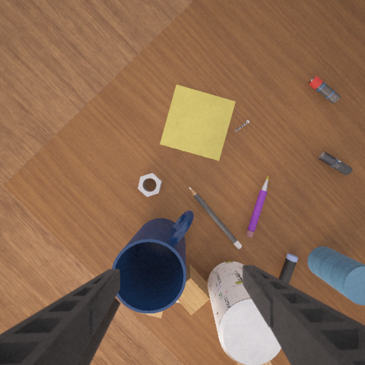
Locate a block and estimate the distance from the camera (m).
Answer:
(194, 291), 0.280 m

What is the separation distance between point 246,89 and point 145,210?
0.823 feet

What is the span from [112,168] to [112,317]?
0.453 m

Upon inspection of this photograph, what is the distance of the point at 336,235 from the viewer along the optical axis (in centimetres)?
32.4

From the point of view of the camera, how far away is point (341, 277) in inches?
10.05

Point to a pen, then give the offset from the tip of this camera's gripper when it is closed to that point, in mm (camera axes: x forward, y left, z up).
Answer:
(216, 219), offset (197, -53, -3)

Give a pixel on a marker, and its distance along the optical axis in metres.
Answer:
[288,267], 0.310 metres

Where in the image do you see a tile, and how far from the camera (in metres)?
(197, 122), 0.320 metres

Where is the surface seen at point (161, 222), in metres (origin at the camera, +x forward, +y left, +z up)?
(0.293, 0.031, -0.058)

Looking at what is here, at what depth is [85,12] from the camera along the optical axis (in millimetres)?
1001

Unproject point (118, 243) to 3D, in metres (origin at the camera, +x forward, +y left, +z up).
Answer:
(0.325, 0.101, -0.098)

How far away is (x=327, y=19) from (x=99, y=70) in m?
0.983

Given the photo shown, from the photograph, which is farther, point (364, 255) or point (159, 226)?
point (364, 255)

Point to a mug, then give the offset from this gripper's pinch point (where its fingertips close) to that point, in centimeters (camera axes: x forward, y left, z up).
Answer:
(154, 265), offset (20.2, 4.3, -7.6)

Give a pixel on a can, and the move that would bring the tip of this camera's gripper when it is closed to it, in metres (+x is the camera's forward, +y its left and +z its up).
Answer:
(238, 318), offset (0.097, -0.061, -0.090)

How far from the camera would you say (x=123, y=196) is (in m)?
0.324

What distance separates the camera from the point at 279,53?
1.049ft

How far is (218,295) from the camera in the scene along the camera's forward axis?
0.255m

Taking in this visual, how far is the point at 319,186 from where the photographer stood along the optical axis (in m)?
0.323

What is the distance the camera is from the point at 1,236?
40.12 inches

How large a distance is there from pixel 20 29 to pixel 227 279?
1424 mm
